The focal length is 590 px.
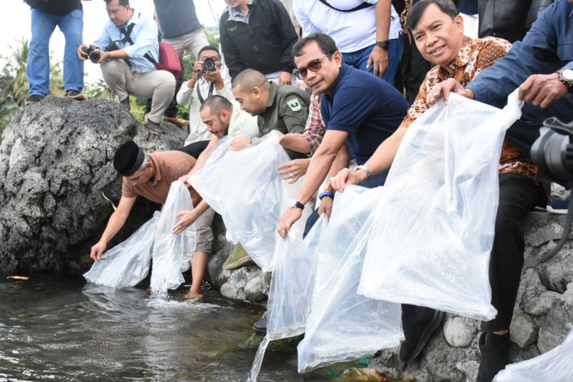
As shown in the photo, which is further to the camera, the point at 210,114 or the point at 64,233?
the point at 64,233

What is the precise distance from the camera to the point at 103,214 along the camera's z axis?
652cm

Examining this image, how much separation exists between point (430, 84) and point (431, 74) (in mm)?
61

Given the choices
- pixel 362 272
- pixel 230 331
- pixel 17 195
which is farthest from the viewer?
pixel 17 195

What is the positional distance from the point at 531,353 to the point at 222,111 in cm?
336

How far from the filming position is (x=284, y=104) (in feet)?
14.6

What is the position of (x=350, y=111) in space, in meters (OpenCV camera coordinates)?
(0.35, -0.43, 3.19)

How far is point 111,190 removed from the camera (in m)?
6.41

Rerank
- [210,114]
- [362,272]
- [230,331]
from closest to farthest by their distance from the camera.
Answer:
[362,272] → [230,331] → [210,114]

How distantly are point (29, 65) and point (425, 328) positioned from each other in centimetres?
564

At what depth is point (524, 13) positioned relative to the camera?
3535mm

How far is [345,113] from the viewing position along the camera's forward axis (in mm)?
3189

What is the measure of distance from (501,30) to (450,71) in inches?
40.2

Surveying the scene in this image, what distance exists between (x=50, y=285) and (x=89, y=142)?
5.35 feet

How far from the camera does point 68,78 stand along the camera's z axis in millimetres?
6828

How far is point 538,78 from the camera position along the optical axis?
2145 millimetres

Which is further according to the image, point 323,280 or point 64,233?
point 64,233

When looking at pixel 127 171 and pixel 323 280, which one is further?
pixel 127 171

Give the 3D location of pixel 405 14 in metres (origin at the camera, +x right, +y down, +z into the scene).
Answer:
(0.93, -1.38, 4.61)

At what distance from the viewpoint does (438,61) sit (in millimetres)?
2770

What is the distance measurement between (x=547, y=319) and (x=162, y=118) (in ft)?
18.2

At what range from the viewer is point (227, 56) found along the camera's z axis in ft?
19.3

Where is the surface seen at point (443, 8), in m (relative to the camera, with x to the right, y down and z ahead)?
(0.73, -0.84, 2.72)
